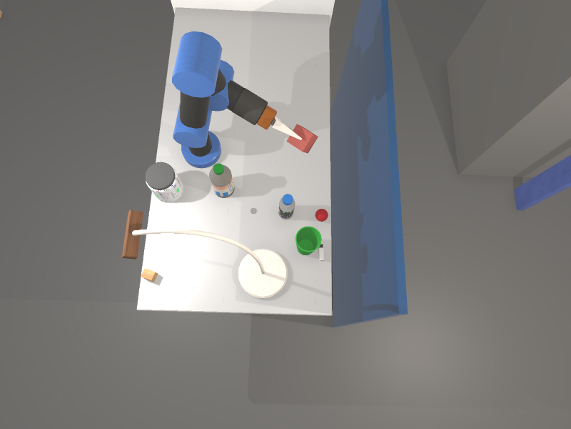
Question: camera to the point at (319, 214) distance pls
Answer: about 123.1 cm

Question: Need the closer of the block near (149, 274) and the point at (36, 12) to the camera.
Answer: the block near (149, 274)

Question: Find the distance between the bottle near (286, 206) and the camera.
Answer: about 116.3 cm

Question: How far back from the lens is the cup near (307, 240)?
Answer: about 124.0 cm

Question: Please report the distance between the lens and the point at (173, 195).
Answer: about 121.9 cm

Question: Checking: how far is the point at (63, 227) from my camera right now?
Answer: about 193.2 cm

